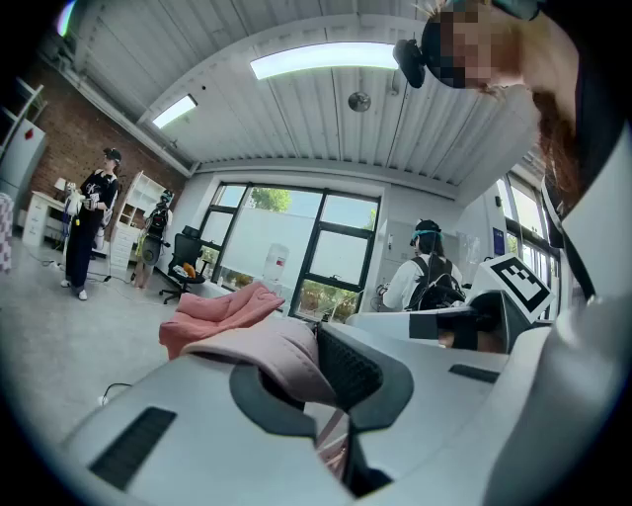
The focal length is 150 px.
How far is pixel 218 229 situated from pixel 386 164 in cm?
349.3

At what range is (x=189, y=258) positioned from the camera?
2.210m

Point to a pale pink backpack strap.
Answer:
(281, 356)

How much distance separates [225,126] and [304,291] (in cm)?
310.6

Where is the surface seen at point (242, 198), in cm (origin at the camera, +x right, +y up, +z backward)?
(-157.5, 114.1, -296.2)

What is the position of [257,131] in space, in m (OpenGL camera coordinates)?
(-0.950, 1.942, -1.984)

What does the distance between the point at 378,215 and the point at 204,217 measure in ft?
12.245

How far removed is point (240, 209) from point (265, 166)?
102.2 cm

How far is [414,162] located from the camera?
1837 millimetres

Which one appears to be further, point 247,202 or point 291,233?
point 247,202

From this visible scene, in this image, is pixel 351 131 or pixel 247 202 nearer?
pixel 351 131

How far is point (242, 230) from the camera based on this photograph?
2855 mm

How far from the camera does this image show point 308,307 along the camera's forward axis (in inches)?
91.38

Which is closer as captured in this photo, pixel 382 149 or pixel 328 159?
pixel 382 149

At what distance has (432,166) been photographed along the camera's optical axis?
1757mm

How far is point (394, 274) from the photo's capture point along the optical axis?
1.453m

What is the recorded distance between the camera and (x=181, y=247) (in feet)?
6.802

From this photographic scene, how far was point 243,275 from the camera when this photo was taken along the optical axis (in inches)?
105.12
